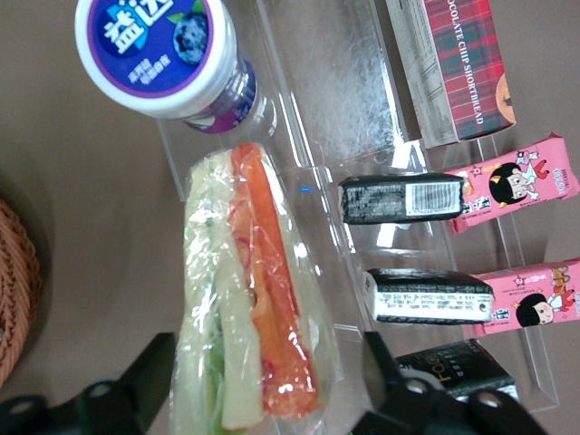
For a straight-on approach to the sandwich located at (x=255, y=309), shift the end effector 1 cm to the left and 2 cm up.
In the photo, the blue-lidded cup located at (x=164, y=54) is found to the left of the gripper.
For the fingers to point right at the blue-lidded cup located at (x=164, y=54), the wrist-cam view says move up.
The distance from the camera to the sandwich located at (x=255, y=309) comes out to 14 cm.
